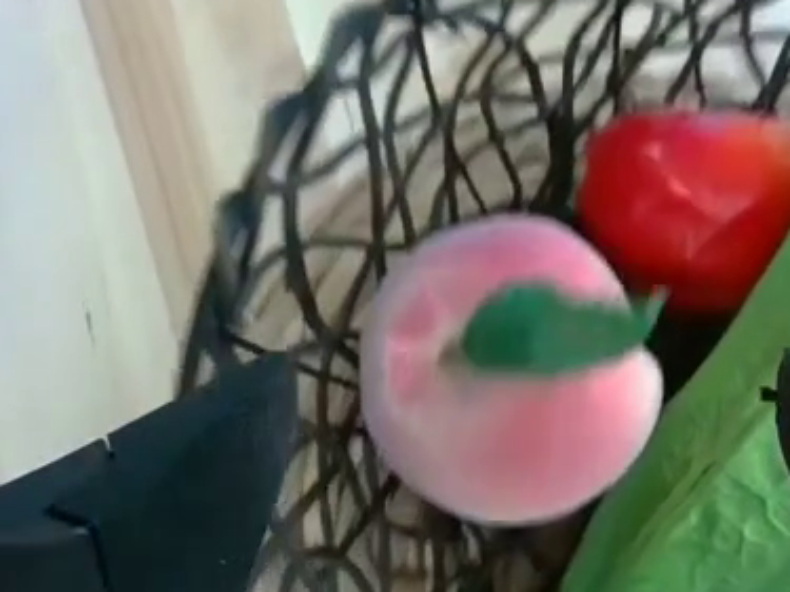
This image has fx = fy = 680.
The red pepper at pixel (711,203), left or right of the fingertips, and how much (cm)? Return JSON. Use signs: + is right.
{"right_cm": 5.3}
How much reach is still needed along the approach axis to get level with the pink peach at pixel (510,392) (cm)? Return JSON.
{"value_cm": 3.8}
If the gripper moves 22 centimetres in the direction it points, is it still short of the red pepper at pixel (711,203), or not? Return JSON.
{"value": false}
